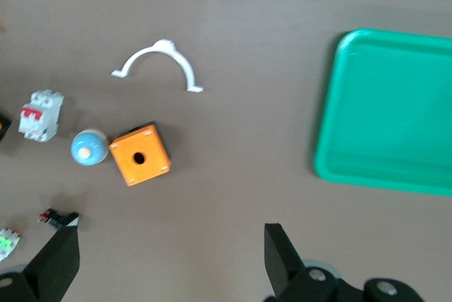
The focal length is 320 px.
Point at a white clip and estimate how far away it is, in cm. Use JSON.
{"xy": [163, 46], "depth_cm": 52.4}
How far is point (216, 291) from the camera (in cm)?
64.0
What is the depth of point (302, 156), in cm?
57.5
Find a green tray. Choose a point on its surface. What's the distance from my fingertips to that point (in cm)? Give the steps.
Where the fingertips would meet: at (171, 230), depth ≈ 16.4 cm
Green tray: at (385, 134), depth ≈ 56.2 cm
Ahead = object depth − fingertip depth = 56.2 − 16.4 = 39.8 cm
Right of the fingertips ≈ 35.6 cm
Down from the fingertips ≈ -2.5 cm
Distance = √(ahead² + right² + down²) = √(39.8² + 35.6² + (-2.5)²) = 53.5 cm
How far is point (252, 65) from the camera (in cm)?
54.3
